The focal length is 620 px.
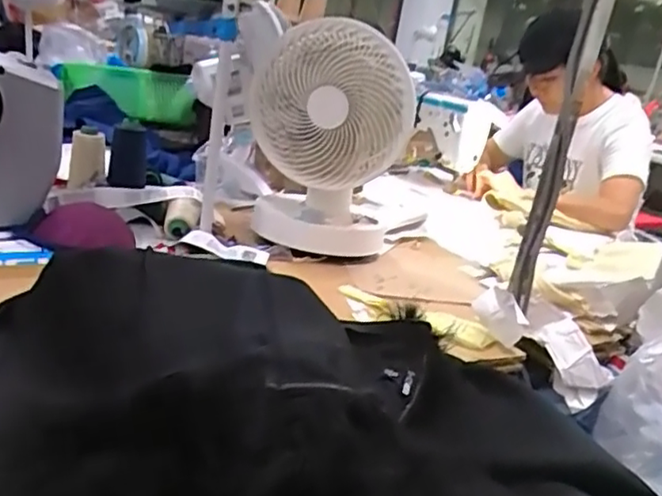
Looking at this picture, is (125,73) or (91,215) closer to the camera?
(91,215)

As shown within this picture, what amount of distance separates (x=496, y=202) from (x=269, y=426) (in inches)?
42.59

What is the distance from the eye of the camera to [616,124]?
1372 mm

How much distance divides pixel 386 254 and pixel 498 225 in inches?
15.20

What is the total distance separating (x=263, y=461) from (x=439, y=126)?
112.1cm

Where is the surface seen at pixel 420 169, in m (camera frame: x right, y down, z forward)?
(0.231, -0.202, 1.603)

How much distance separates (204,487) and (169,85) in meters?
1.389

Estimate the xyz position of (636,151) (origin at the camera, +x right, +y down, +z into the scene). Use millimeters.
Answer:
(659, -209, 1346)

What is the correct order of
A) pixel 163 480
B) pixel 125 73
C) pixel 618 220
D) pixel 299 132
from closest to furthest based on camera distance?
pixel 163 480 < pixel 299 132 < pixel 618 220 < pixel 125 73

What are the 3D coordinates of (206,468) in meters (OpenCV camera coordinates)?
(-0.061, 0.107, 0.302)

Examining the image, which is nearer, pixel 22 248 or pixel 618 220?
pixel 22 248

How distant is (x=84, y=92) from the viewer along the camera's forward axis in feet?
4.671

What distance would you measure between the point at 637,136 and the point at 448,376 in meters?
1.055

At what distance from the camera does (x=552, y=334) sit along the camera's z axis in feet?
2.252

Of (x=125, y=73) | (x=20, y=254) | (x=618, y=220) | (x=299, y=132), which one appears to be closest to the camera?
(x=20, y=254)

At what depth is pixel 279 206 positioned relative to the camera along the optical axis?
93.5cm

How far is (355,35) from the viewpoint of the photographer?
2.457 feet

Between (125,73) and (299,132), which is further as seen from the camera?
(125,73)

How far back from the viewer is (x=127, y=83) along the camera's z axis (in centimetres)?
161.8

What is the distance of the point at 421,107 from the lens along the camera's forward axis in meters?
1.343

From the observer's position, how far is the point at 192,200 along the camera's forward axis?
0.872m

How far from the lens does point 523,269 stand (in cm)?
68.1

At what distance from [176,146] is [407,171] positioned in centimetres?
58.5
